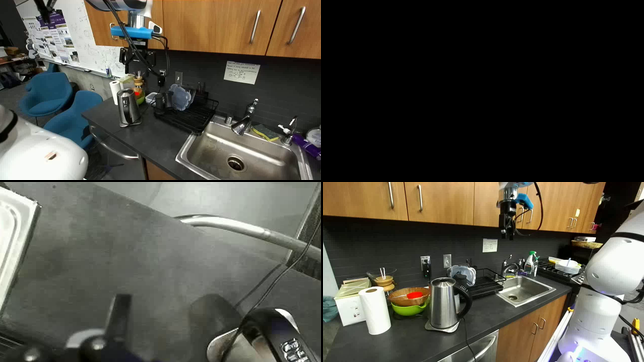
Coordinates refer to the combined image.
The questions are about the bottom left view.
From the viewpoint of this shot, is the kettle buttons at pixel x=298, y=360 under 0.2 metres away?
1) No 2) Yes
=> 1
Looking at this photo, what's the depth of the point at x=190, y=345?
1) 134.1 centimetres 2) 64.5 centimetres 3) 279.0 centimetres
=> 2
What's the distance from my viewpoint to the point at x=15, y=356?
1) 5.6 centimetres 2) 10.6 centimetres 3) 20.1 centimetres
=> 2
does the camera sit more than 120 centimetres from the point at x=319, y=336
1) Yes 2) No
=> 2
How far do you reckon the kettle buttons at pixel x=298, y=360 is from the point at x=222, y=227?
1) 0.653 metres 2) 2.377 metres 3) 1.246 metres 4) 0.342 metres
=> 4
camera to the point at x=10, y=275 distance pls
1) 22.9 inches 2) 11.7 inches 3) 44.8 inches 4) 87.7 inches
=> 1
